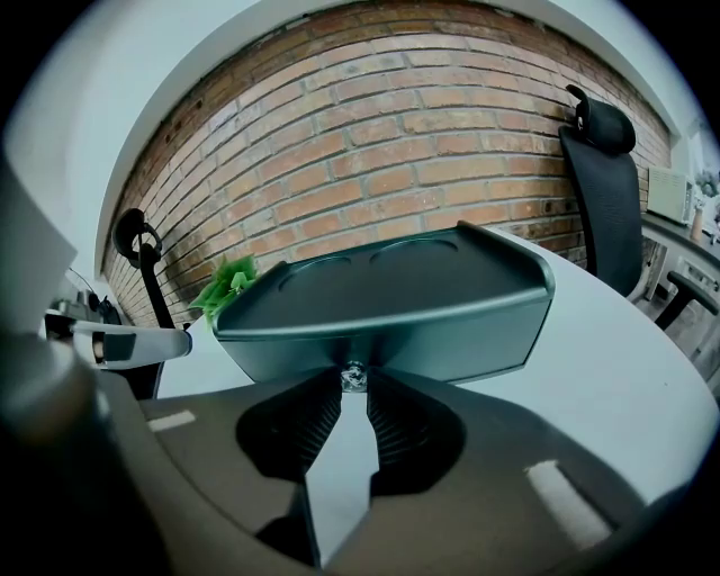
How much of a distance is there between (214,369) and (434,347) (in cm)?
28.6

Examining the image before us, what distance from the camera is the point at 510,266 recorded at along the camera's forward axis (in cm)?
9.0

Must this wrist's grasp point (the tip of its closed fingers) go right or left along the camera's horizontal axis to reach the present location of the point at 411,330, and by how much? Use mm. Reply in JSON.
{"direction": "right", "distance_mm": 34}

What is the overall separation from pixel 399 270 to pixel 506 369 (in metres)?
0.11

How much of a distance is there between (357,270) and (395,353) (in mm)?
75

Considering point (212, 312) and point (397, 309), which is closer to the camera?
point (397, 309)

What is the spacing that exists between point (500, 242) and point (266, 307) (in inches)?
7.66

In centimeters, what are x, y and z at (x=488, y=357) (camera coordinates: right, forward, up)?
(8.3, 9.0, -4.7)

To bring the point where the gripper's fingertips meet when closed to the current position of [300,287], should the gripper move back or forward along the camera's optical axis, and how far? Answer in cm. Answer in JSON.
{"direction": "forward", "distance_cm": 4.0}

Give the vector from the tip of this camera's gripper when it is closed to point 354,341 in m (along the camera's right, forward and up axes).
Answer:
(0.004, 0.002, 0.016)

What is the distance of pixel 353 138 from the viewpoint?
1.011 feet

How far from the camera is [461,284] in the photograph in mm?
94

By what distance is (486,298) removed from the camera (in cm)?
7.7

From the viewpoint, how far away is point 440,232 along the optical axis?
179mm

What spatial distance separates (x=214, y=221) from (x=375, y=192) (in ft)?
1.62

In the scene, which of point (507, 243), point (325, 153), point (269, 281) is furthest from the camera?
point (325, 153)

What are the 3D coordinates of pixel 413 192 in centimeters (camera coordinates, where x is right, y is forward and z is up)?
(12.4, 35.5, 21.3)

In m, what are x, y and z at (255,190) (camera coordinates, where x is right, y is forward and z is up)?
(-0.274, 0.374, 0.249)

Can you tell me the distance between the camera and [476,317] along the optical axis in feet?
0.25

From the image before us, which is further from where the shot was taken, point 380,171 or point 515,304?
point 380,171

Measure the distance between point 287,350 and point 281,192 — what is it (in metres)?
0.41

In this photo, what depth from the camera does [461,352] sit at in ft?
0.29

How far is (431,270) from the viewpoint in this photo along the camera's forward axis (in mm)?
129

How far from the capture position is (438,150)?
0.30 metres

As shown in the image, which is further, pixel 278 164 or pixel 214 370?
pixel 278 164

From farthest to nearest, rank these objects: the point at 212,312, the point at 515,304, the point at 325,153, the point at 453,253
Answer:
the point at 325,153 → the point at 212,312 → the point at 453,253 → the point at 515,304

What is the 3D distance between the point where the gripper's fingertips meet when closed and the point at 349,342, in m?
0.01
